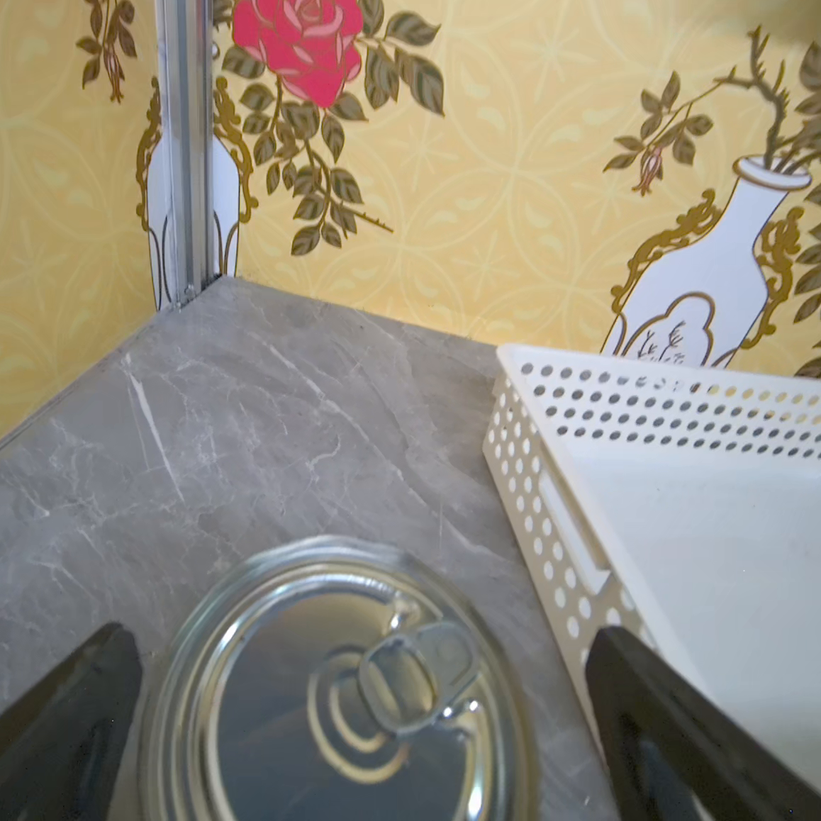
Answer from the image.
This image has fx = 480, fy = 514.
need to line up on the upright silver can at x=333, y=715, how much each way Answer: Shift 0.2 in to the left and 0.9 in down.
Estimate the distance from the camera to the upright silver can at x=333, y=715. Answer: About 4.2 in.
